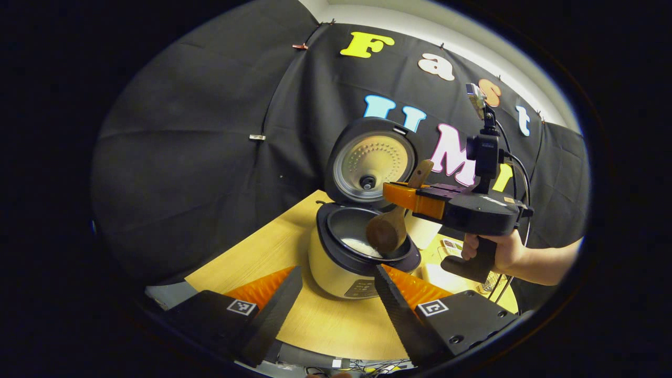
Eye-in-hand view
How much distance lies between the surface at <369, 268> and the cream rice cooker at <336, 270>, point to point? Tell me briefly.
approx 5.7 centimetres

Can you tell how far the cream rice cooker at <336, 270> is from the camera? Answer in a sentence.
Its depth is about 26.1 centimetres.

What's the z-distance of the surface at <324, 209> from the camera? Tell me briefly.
40.3 centimetres.

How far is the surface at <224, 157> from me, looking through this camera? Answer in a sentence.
The depth is 66.1 centimetres.

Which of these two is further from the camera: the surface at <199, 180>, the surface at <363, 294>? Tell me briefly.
Probably the surface at <199, 180>.

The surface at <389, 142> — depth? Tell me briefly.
Approximately 35.6 centimetres.

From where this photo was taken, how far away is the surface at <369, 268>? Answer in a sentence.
The depth is 25.9 centimetres.

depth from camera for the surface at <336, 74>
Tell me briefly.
Roughly 72.8 centimetres.

